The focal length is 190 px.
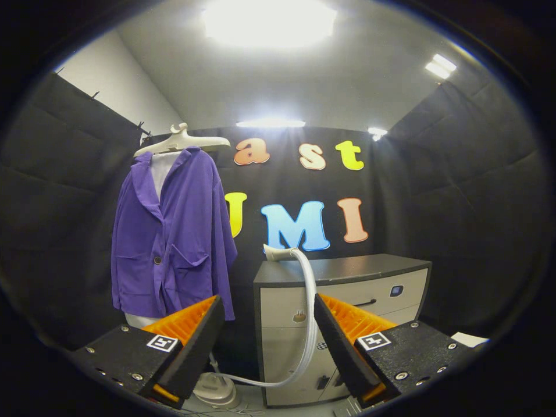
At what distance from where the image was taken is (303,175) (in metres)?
1.101

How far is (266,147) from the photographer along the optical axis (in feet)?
3.864

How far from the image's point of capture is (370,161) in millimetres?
1139

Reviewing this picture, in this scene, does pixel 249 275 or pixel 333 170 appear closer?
pixel 249 275

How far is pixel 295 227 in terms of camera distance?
3.267 feet

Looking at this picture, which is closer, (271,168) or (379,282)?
(379,282)

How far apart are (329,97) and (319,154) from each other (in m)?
1.843

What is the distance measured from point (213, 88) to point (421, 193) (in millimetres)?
2741

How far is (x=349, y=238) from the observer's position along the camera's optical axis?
0.979m

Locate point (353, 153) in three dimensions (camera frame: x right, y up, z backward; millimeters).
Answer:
(504, 420, -1158)

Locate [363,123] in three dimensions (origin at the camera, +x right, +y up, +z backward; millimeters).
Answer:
(1466, 1672, -2701)

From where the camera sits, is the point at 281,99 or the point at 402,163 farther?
the point at 281,99

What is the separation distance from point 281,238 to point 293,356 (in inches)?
26.42

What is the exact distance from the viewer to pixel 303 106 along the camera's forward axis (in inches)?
96.97

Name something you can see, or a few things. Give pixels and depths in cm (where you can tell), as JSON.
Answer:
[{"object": "white sheet", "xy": [469, 339]}, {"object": "pale hanger", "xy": [182, 141]}, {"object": "grey cabinet", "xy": [387, 302], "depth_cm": 38.4}, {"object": "purple jacket", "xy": [174, 232], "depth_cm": 43.8}]

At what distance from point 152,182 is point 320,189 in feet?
2.812

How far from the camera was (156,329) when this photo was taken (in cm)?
7.0

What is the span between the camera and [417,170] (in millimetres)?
864
